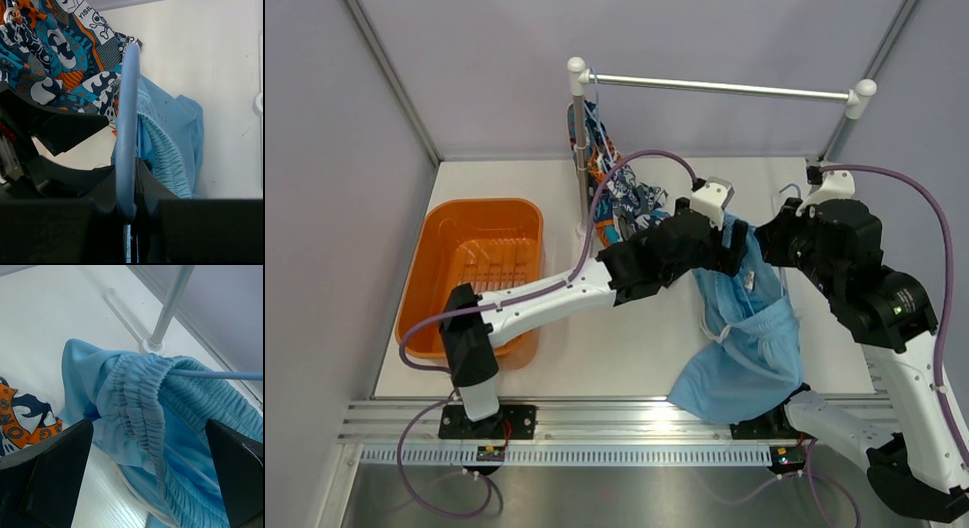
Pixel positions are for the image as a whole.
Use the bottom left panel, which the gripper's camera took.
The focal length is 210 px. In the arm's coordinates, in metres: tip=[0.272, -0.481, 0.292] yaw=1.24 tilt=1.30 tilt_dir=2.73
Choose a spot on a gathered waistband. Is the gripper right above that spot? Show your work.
Gathered waistband: pixel (141, 402)
Spot straight below the gripper: (150, 426)
Offset right in the picture ≈ -0.010 m
Offset up in the picture ≈ 0.010 m
Picture right, in the arm's axes = (cos(yaw), sin(yaw)) = (cos(1.24), sin(1.24)) = (0.325, 0.946)
Picture up, in the arm's axes = (-sin(yaw), cos(yaw)) = (-0.946, 0.325)
Move = offset right · picture right + offset up · picture up = -0.010 · (0.325, 0.946) + 0.010 · (-0.946, 0.325) = (-0.013, -0.006) m
New position = tip + move = (0.272, -0.481) + (-0.013, -0.006) = (0.259, -0.487) m
Distance to move = √((-0.013)² + (-0.006)²) = 0.014 m
Lined up (within 0.02 m)? 0.014 < 0.02, so yes
